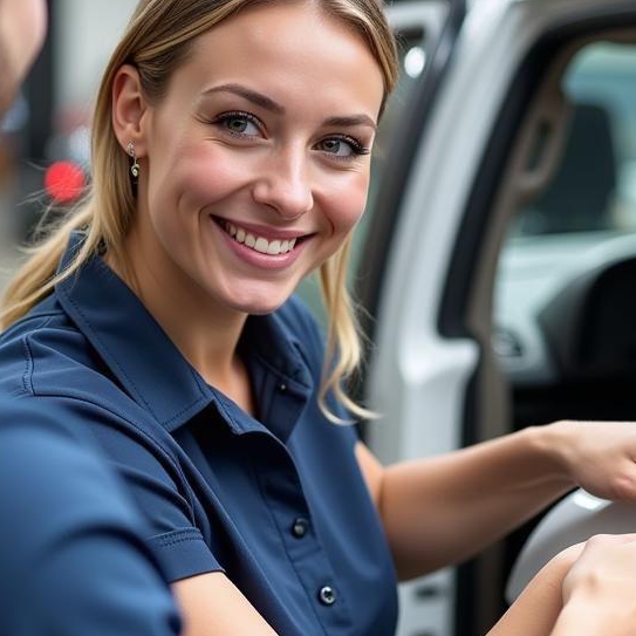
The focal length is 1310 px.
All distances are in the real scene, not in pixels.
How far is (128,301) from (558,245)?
8.81ft

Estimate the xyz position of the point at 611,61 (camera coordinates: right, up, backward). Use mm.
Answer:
(1752, 1532, -8028)

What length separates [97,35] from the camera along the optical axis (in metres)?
15.0

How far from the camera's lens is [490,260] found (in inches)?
97.4

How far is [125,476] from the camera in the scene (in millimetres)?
1311

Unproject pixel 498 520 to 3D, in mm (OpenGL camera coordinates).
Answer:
(256, -289, -1887)

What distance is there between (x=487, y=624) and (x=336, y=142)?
1130 mm

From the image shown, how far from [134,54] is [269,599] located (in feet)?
2.24

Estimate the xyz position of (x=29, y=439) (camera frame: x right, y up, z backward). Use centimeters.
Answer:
(-17, -7, -78)

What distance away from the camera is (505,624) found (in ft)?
4.18

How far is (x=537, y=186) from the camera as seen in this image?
2.50 meters

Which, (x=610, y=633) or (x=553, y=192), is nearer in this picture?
(x=610, y=633)

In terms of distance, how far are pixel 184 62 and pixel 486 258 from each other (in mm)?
1047

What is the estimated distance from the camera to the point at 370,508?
182 centimetres

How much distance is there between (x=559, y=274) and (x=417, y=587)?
156 centimetres

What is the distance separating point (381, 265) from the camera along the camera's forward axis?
248 centimetres

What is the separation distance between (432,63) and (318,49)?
932mm

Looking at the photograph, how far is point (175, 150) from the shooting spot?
5.08ft

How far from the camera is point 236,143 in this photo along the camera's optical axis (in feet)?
5.07

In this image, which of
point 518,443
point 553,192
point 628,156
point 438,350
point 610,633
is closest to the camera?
point 610,633

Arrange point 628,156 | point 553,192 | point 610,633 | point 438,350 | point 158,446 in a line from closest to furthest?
point 610,633
point 158,446
point 438,350
point 553,192
point 628,156

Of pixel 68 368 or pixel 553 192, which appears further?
pixel 553 192

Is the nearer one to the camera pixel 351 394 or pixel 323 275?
pixel 323 275
